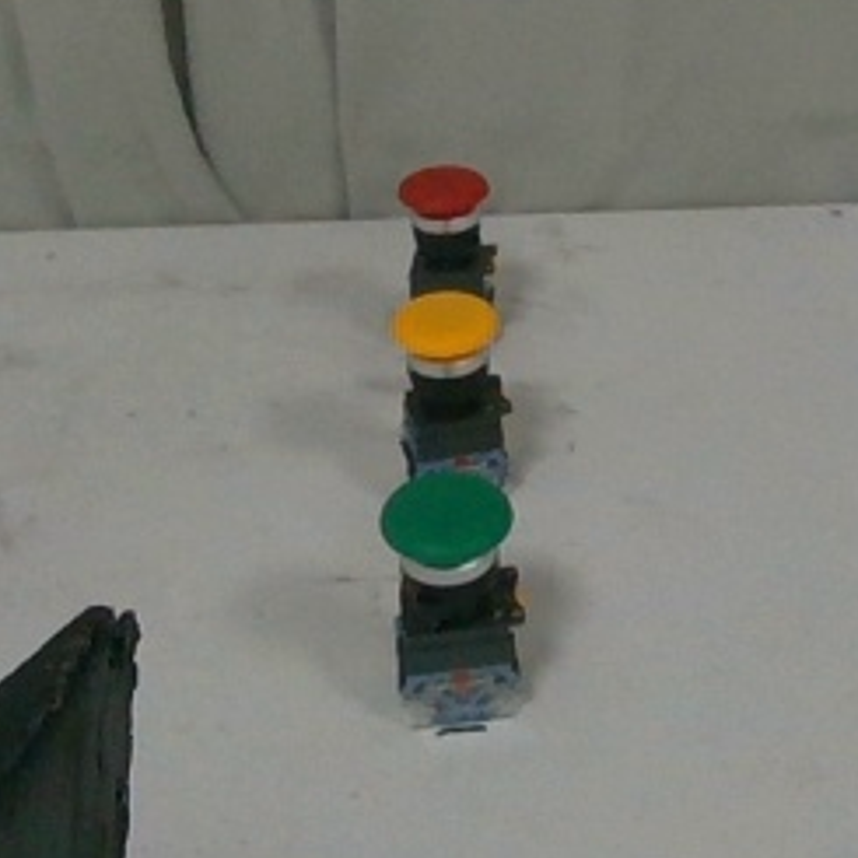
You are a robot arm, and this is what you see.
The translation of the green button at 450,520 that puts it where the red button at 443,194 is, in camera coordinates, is 14 millimetres to the left, 105 millimetres up and 184 millimetres forward.
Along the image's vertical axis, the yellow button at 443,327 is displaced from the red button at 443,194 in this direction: down.
